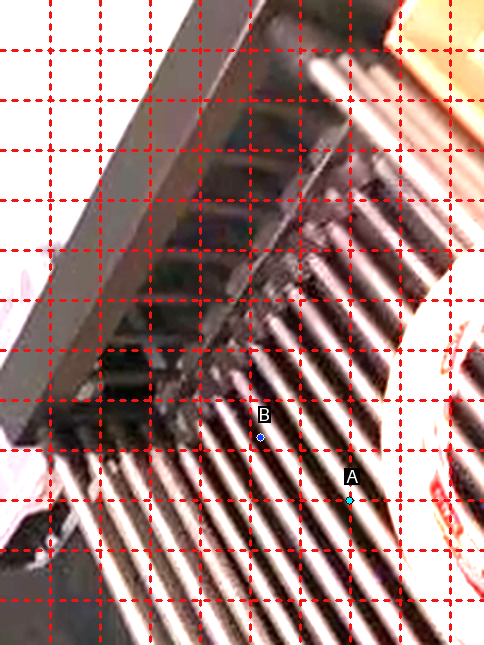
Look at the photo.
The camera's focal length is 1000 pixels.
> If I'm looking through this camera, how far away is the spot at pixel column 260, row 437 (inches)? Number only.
16.4
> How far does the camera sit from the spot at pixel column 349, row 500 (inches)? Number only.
14.5
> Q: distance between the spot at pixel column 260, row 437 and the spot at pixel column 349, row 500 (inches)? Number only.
2.3
